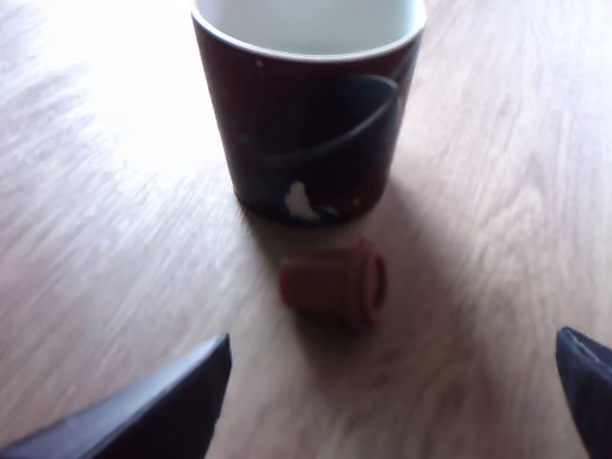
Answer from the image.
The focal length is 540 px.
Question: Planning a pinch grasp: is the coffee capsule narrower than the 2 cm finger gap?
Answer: Nope.

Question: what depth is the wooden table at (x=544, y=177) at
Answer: 26.0 cm.

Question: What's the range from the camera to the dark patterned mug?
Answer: 16.9 cm.

